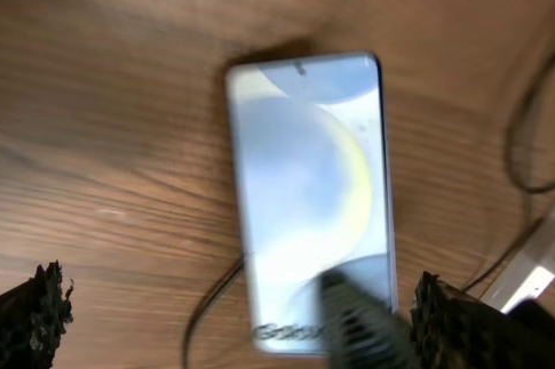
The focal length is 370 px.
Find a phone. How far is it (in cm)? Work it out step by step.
Pixel: (304, 101)
Opposite edges: (240, 212), (390, 198)
Apparent size = √((390 − 240)² + (212 − 198)²) = 151 px
Physical size ≈ 7.4 cm
Depth = focal length × physical size ÷ apparent size = 370 × 7.4 ÷ 151 = 18.1 cm
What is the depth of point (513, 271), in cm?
41.4
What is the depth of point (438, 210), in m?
0.324
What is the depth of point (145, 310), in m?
0.259
